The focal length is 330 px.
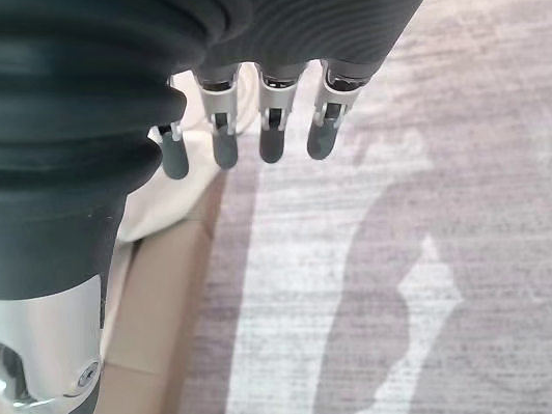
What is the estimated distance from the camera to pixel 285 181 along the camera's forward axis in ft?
2.75

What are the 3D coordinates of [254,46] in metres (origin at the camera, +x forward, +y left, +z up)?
(0.090, 0.006, 0.044)

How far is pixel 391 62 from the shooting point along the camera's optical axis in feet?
3.46

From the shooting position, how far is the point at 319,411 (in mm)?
572

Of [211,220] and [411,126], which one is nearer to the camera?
[211,220]

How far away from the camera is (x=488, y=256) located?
28.30 inches

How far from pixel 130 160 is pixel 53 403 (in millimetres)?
60

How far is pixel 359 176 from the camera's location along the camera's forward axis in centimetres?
83.8

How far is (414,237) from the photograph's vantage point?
748 millimetres

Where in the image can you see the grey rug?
[420, 217]

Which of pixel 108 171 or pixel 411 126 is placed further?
pixel 411 126

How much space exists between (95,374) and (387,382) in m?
0.63

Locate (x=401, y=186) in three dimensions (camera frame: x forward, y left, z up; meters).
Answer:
(0.821, -0.294, 0.048)

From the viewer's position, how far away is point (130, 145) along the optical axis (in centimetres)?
6.2

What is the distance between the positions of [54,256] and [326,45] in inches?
3.31

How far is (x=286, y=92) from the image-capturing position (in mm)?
143

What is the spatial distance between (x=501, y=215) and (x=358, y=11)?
32.67 inches

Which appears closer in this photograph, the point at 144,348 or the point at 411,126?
the point at 144,348
